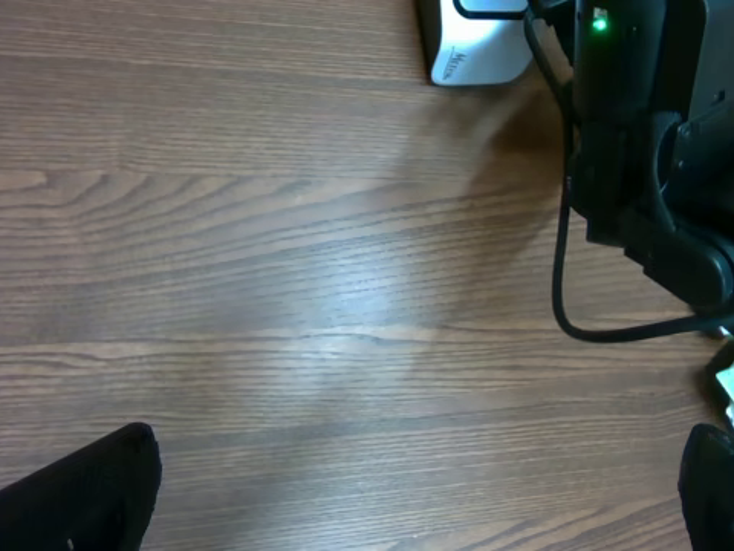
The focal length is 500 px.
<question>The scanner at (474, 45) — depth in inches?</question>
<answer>15.4 inches</answer>
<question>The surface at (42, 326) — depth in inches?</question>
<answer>14.1 inches</answer>
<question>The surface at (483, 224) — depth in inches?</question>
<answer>16.8 inches</answer>
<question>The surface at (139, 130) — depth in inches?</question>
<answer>15.4 inches</answer>
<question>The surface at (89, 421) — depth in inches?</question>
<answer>13.9 inches</answer>
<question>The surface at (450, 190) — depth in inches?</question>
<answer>16.8 inches</answer>
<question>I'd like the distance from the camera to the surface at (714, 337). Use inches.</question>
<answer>17.6 inches</answer>
